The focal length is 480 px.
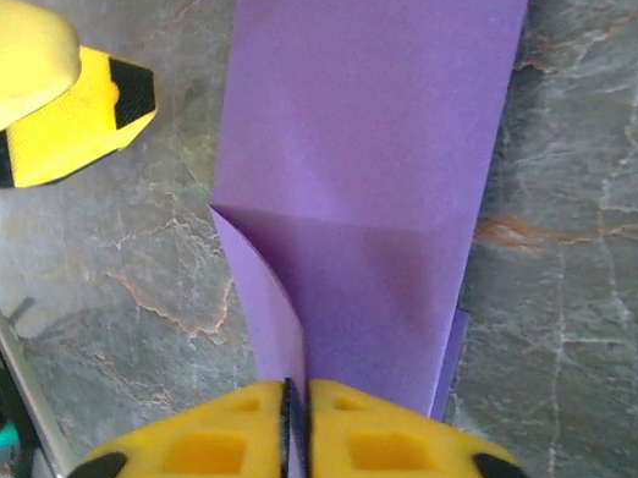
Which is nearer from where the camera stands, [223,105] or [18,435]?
[223,105]

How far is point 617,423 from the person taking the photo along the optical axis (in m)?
0.082

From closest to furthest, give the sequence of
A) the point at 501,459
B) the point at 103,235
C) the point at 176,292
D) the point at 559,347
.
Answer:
the point at 501,459 < the point at 559,347 < the point at 176,292 < the point at 103,235

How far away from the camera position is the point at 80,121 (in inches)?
6.10

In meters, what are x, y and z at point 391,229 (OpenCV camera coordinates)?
(0.016, -0.002, 0.109)

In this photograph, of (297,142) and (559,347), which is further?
(297,142)

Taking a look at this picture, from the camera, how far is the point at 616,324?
0.082 meters

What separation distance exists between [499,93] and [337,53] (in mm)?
44

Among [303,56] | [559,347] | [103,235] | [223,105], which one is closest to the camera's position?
[559,347]

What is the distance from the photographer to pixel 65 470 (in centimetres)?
25.8

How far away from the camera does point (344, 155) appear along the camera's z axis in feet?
0.386

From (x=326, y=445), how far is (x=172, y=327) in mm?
125

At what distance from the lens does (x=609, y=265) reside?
0.271 ft

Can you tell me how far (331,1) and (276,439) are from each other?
0.103 m

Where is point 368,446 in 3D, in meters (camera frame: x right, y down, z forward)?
(0.007, 0.031, 0.074)

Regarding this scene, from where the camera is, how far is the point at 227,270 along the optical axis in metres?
0.155

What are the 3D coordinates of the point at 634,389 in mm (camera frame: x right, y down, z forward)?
(51, 24, 80)

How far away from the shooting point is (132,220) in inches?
7.93

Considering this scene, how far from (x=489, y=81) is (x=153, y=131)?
139mm

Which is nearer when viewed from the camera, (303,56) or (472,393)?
(472,393)

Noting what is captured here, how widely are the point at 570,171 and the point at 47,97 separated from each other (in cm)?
10.9

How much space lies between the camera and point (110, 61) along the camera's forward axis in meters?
0.153

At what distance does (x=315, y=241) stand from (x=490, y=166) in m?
0.048
